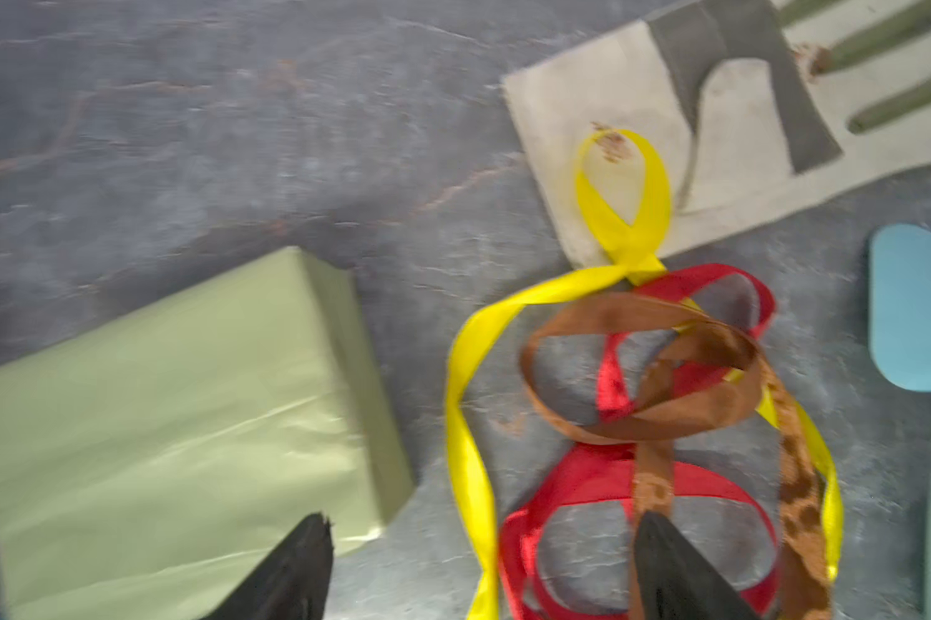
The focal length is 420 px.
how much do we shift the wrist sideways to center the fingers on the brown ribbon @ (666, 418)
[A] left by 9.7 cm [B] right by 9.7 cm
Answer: [B]
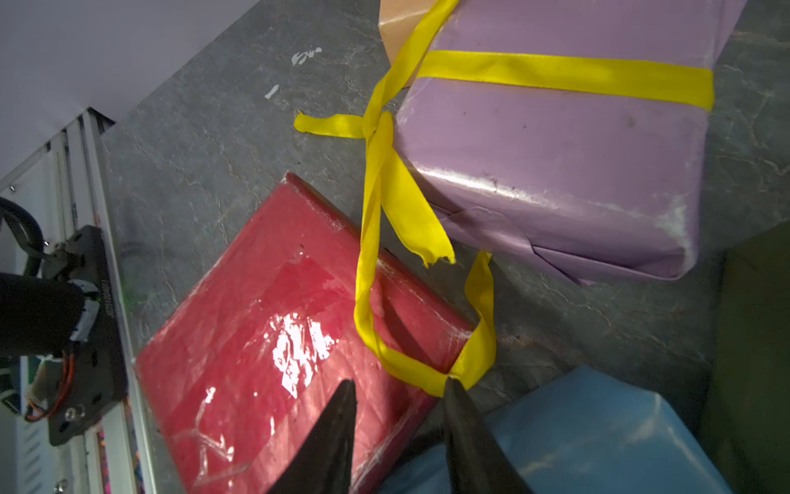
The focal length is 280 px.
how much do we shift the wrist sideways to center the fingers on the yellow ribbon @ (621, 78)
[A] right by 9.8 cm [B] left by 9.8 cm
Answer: [A]
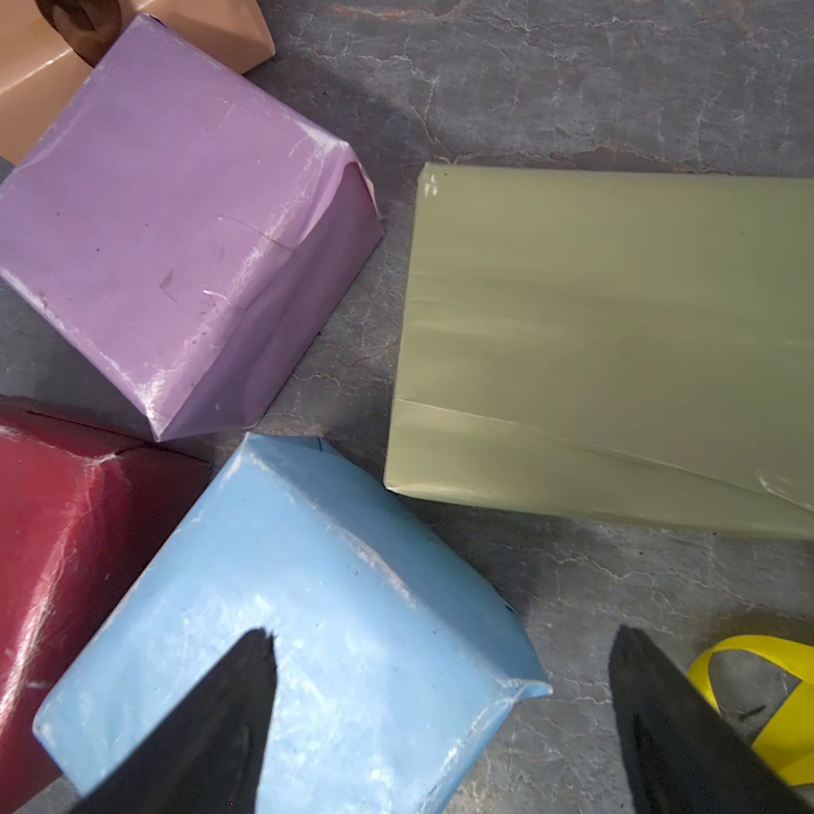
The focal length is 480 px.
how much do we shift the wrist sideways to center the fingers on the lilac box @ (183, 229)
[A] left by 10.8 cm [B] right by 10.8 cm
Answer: [A]
